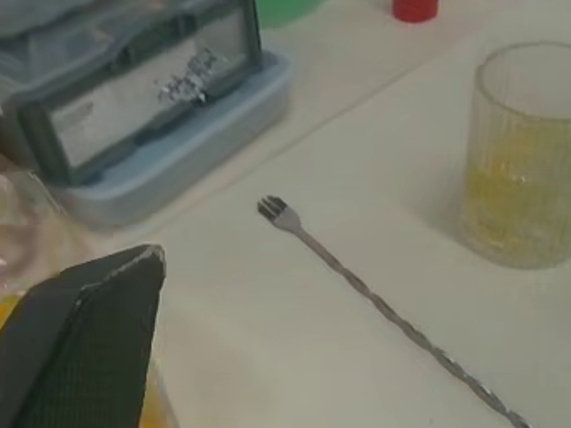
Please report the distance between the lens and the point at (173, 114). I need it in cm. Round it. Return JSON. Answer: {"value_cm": 39}
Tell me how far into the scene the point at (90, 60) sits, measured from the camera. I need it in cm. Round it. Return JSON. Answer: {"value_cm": 34}
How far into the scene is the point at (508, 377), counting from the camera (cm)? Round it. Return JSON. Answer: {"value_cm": 29}
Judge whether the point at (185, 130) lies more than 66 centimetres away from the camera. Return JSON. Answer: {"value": false}
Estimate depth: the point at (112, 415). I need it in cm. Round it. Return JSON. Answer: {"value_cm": 8}
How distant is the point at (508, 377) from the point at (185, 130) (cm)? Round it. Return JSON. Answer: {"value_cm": 23}
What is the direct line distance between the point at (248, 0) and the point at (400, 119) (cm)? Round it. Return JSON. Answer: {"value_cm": 13}
